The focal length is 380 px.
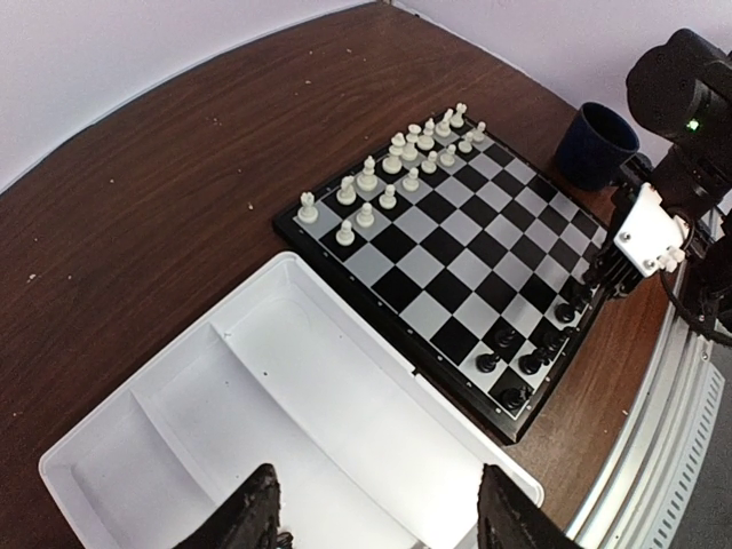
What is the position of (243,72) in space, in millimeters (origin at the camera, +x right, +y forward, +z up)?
(-186, 463, 299)

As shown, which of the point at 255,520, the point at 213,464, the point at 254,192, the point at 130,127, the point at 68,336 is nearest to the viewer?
the point at 255,520

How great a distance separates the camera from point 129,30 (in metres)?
0.364

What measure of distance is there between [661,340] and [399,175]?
0.347 m

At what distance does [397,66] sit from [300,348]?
0.436 metres

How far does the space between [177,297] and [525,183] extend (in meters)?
0.376

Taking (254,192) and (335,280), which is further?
(254,192)

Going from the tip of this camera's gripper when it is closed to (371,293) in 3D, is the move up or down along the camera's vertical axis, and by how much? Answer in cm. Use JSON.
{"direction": "up", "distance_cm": 4.7}

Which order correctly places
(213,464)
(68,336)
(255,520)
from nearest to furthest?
(255,520) → (213,464) → (68,336)

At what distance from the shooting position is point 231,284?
1.045 ft

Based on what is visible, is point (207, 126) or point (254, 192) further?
point (207, 126)

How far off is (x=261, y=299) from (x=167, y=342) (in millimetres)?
90

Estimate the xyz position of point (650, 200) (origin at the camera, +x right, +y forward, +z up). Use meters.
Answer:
(0.204, 0.233, 0.063)

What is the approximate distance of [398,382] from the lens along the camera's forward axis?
11.39 inches

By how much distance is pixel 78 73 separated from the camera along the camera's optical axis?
34.6 centimetres

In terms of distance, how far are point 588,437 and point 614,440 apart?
0.033 m

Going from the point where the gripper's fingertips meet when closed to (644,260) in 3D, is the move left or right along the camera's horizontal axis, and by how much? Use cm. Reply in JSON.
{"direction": "right", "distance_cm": 17.9}

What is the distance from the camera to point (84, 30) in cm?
31.2

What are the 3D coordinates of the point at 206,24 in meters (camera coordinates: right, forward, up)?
(-0.256, 0.452, 0.394)

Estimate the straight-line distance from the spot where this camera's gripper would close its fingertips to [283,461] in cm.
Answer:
19.3

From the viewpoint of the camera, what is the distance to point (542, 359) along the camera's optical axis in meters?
0.279

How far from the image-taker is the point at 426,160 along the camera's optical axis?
387mm

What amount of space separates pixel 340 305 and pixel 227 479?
6.14 inches

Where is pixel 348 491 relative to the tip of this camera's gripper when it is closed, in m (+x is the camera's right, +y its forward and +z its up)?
(-0.021, 0.160, -0.096)

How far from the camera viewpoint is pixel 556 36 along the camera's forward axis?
50.4 centimetres

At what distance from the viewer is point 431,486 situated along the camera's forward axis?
261 millimetres
